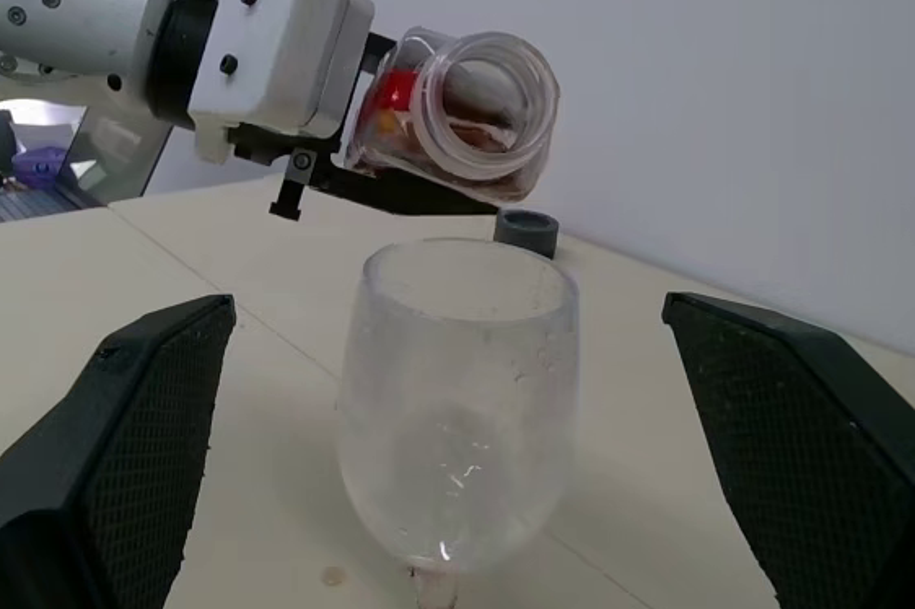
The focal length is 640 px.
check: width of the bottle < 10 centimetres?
yes
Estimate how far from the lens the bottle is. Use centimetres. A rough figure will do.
The bottle is at a depth of 17 centimetres.
